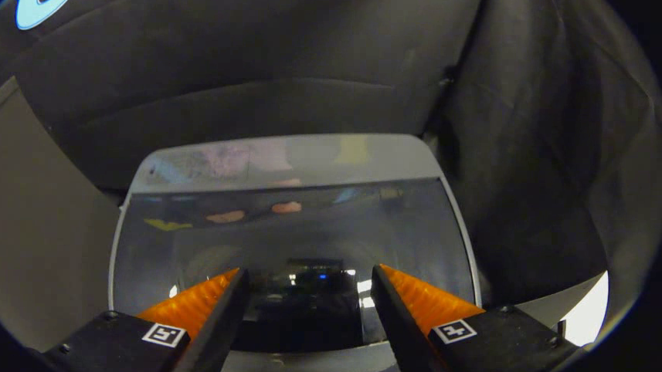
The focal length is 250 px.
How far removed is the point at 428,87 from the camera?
2.322 ft

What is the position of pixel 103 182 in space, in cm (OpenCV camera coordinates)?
(-86.7, -0.1, 68.1)

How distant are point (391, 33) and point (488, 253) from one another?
2.567 feet

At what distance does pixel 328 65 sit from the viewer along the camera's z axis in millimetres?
582

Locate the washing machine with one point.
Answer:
(289, 153)

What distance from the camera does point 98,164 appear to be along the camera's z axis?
1.990 ft

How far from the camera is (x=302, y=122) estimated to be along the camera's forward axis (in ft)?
2.356

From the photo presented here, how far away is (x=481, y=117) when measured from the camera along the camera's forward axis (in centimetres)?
63.2

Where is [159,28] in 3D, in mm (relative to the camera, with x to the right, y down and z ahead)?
(-377, -407, 357)

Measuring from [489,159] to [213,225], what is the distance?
0.729 meters

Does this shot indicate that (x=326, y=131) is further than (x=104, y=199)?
Yes

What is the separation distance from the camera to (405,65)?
2.059 ft

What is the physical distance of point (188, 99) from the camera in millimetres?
549

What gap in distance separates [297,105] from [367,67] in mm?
228

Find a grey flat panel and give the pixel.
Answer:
(18, 218)

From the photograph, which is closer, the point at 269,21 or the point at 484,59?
the point at 269,21

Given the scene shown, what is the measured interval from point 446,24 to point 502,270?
2.722 ft

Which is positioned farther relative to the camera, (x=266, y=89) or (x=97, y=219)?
(x=266, y=89)

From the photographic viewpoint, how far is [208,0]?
34.7cm
